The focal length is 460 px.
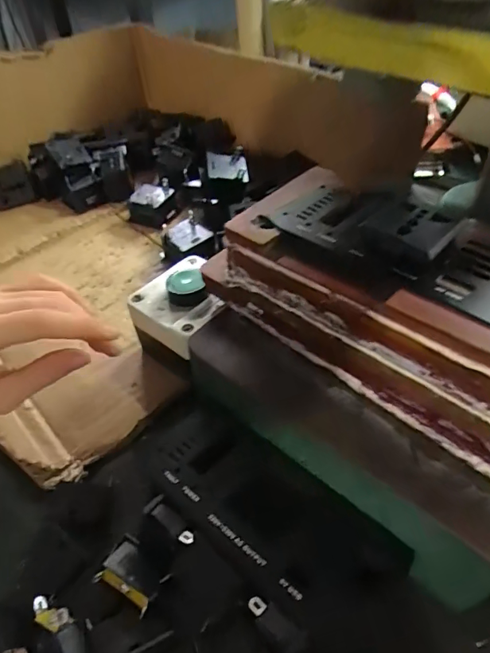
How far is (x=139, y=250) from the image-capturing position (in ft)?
1.400

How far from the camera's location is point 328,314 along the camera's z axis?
240 mm

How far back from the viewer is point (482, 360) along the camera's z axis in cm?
19.0

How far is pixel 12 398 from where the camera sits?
0.256 m

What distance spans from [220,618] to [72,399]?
17.5cm

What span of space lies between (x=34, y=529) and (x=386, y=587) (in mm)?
193

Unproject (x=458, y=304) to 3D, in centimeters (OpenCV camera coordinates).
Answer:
(9.5, -1.0, 20.3)

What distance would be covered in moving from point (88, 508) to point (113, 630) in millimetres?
67

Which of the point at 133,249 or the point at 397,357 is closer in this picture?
the point at 397,357

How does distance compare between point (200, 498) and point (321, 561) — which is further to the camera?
point (200, 498)

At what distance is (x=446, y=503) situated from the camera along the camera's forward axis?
200 millimetres

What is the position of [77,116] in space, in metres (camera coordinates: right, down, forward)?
(-0.286, -0.358, 0.780)

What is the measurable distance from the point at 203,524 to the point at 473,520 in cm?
12.6

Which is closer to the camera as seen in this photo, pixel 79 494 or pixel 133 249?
pixel 79 494

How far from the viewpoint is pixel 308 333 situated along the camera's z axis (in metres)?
0.253

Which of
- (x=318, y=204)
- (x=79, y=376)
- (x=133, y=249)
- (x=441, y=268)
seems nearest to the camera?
(x=441, y=268)

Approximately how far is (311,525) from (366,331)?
0.329 ft

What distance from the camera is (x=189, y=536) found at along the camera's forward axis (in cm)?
23.1

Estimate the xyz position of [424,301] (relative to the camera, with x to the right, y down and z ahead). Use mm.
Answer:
(81, -11, 206)

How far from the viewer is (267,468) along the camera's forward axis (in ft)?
0.802

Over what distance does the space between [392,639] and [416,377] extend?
12.1 centimetres

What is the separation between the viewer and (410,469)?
212 mm

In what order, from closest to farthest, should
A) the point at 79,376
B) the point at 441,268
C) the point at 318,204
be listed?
1. the point at 441,268
2. the point at 318,204
3. the point at 79,376
